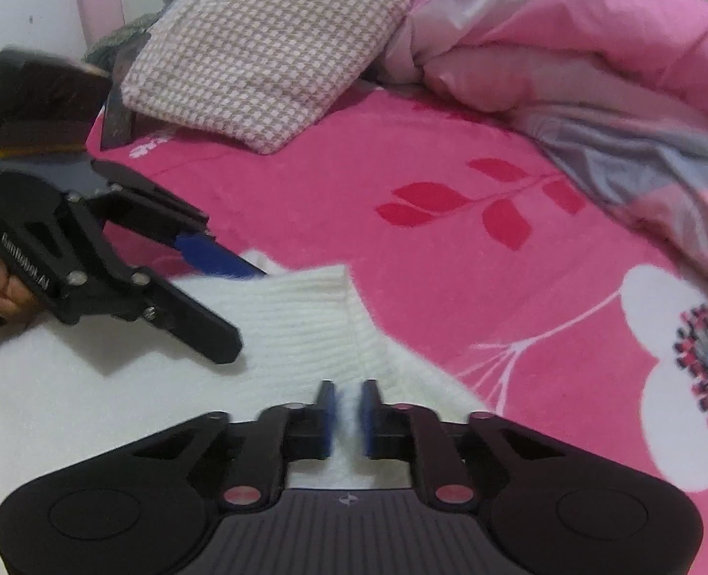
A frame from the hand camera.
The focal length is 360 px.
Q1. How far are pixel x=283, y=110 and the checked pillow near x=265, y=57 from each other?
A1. 71 millimetres

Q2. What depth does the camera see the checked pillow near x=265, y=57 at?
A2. 330 millimetres

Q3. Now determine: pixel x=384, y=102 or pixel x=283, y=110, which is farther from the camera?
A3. pixel x=384, y=102

